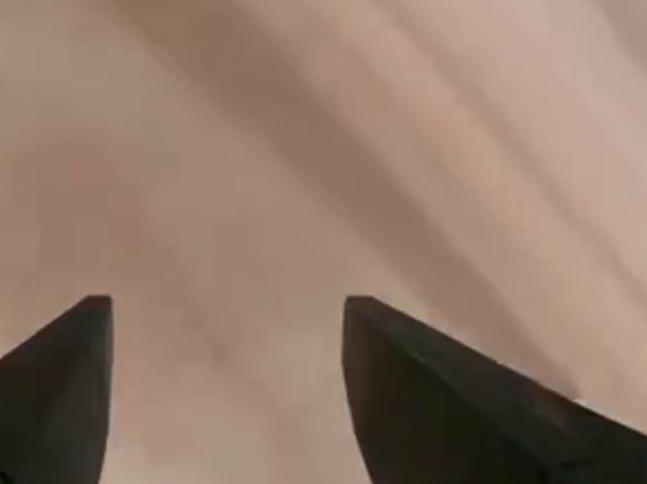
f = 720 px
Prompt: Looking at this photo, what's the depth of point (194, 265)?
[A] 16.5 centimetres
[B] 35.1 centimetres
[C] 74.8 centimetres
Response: [A] 16.5 centimetres

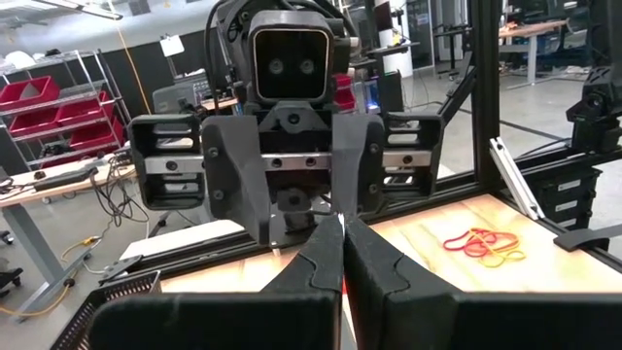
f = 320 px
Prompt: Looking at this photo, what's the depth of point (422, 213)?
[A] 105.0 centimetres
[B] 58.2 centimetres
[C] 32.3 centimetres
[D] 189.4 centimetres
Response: [B] 58.2 centimetres

